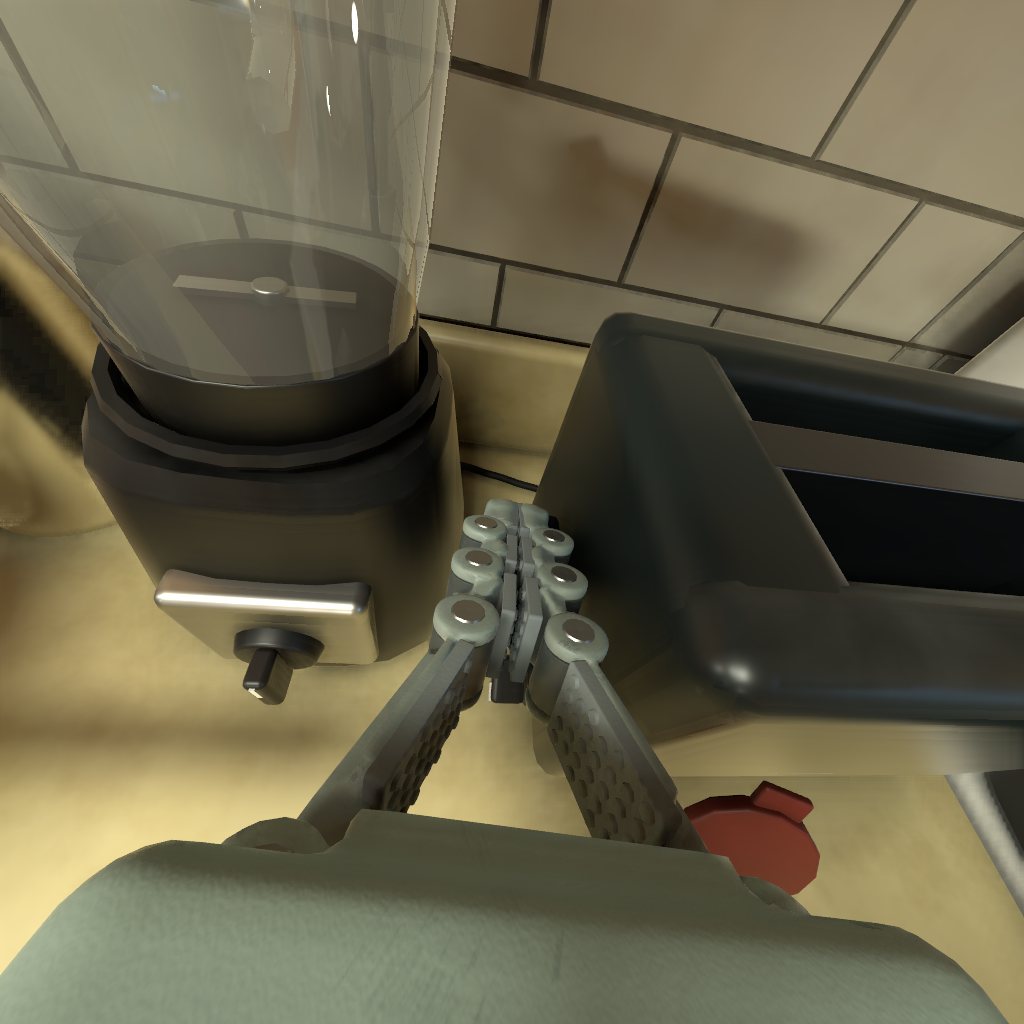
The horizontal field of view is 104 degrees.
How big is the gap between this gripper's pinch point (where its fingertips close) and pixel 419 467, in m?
0.047

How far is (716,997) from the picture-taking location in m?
0.031

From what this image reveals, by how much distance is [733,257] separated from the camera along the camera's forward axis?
249 millimetres

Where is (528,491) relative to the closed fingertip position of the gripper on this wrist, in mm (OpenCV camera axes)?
(14, -30, 182)

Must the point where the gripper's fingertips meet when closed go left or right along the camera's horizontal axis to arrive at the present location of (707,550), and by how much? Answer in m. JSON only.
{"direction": "right", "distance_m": 0.046}

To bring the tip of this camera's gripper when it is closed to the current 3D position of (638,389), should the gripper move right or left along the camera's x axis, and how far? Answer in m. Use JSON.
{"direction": "right", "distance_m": 0.042}

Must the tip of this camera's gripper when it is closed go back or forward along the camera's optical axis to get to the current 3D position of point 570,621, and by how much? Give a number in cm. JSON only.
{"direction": "back", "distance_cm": 5.6}

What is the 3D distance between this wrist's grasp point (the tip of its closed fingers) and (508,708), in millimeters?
128

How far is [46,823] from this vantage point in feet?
0.548

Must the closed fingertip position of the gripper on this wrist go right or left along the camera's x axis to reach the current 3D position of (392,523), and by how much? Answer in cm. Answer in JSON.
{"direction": "left", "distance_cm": 4.7}

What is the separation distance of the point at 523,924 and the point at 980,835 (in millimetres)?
393

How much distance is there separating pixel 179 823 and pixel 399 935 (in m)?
0.225

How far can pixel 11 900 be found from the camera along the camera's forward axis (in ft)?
0.502

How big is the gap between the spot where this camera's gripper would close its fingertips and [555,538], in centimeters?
2.2

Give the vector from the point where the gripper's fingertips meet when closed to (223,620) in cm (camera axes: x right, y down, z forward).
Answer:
(-11.8, 3.2, 1.2)

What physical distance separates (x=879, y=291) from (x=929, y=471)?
0.217m

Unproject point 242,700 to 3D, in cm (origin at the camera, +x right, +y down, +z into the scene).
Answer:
(-14.0, 9.8, 20.6)

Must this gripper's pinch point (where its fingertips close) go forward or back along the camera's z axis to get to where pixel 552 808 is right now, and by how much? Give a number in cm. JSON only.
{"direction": "forward", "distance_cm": 5.4}

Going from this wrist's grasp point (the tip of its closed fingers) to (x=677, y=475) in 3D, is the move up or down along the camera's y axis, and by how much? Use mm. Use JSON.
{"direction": "up", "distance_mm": 23}

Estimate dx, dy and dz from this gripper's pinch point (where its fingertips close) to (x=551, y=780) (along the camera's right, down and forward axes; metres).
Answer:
(0.021, 0.130, 0.061)
